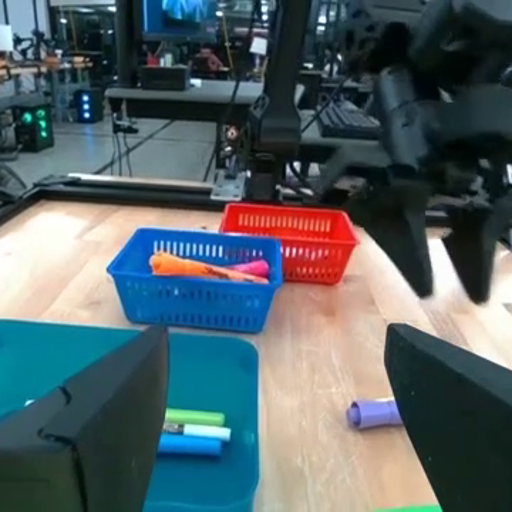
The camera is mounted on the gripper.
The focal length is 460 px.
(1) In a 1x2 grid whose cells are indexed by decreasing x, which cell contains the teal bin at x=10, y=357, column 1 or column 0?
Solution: column 1
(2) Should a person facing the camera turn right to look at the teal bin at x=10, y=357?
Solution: yes
